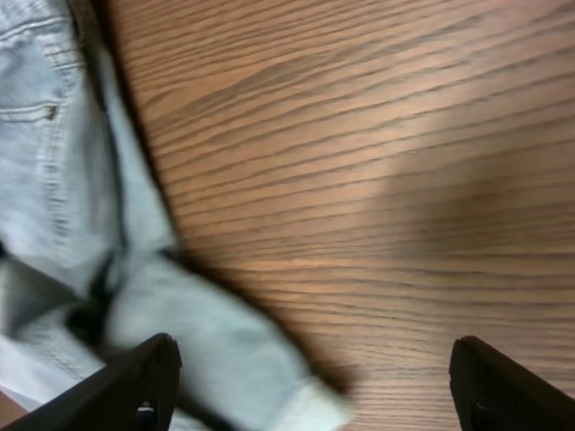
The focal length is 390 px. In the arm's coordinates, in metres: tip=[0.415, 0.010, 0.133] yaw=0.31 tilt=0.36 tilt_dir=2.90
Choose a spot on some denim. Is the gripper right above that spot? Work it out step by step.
Denim: pixel (123, 293)
Going straight down, the gripper lands at: (390, 219)
Error right in the image ~ -0.203 m
Error up in the image ~ -0.078 m
Image right, in the arm's axes = (cos(yaw), sin(yaw)) = (cos(0.31), sin(0.31)) = (0.952, 0.305)
Image up, in the arm's axes = (-sin(yaw), cos(yaw)) = (-0.305, 0.952)
Move = error right * image right + error up * image up = -0.203 * (0.952, 0.305) + (-0.078) * (-0.305, 0.952) = (-0.169, -0.136) m
Goal = tip + move = (0.415, 0.010) + (-0.169, -0.136) = (0.246, -0.126) m
Distance to move = sqrt((-0.169)**2 + (-0.136)**2) = 0.217 m
Lined up (within 0.02 m)? 0.217 >= 0.02, so no
